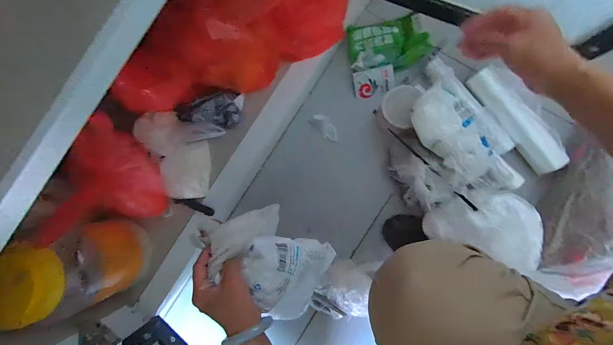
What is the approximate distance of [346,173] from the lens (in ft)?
2.112

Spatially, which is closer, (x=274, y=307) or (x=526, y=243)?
(x=274, y=307)

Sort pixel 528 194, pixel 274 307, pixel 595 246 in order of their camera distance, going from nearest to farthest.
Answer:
1. pixel 274 307
2. pixel 595 246
3. pixel 528 194

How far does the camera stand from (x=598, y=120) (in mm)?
280

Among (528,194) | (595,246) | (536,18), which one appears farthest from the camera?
(528,194)

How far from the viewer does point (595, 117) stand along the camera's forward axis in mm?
281

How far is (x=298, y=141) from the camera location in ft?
2.166

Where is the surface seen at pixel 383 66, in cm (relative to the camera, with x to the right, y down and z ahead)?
(17.8, -24.5, 61.8)

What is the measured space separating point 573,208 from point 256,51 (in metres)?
0.699

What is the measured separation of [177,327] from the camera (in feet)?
2.376

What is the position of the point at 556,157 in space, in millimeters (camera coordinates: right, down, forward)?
(516, -31, 552)

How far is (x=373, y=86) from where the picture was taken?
63.2cm

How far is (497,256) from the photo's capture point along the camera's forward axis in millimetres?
500

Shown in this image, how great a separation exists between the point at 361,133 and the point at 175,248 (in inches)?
19.97

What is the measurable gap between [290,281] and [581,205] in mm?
576

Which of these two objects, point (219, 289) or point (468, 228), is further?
point (468, 228)

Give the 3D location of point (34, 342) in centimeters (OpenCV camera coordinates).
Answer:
(-40.4, 25.2, 39.6)

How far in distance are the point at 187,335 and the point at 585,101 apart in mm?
947

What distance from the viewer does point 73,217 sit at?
1.525ft

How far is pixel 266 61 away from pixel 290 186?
287mm

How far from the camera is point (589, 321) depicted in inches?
7.33

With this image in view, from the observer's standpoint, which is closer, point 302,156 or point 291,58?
point 291,58

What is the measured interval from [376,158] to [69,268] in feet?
2.036
